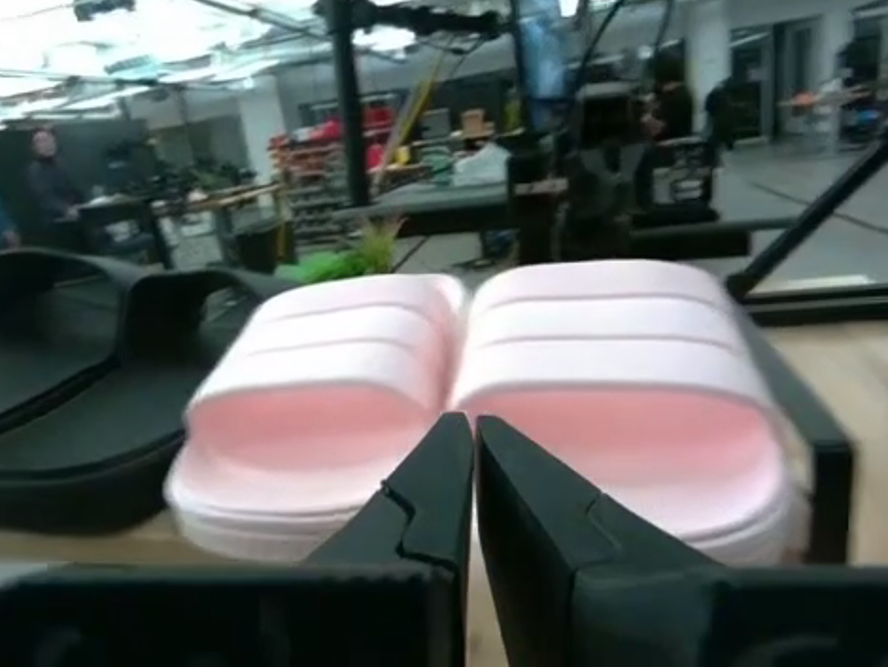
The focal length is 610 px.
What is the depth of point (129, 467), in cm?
24.0
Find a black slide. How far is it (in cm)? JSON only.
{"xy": [67, 477], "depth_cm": 23.8}
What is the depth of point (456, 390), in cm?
20.2
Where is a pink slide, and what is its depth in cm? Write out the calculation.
Pixel: (592, 352)
Opposite edges: (190, 408), (776, 413)
Size in pixels = sqrt((776 - 190)^2 + (413 - 408)^2) = 586 px
Physical size ≈ 20.3 cm
Depth = focal length * physical size / size in pixels = 610 * 20.3 / 586 = 21.1 cm
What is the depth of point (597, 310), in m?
0.216
